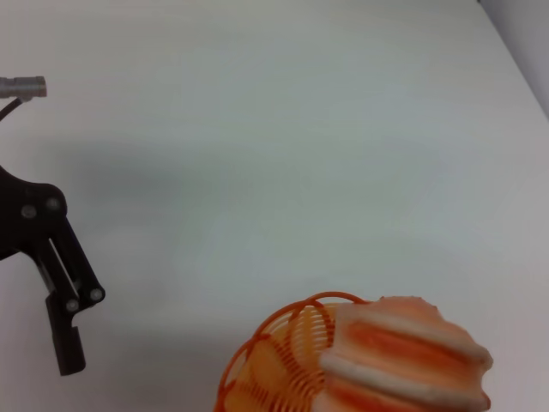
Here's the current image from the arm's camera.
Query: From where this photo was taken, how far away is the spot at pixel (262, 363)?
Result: approximately 29.3 cm
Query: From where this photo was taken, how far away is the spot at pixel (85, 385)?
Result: approximately 29.2 cm
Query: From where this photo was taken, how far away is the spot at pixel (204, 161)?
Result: approximately 40.4 cm
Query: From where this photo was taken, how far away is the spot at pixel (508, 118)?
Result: approximately 50.1 cm
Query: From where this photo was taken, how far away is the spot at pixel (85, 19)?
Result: approximately 48.3 cm
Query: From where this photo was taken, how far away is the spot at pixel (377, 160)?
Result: approximately 43.7 cm
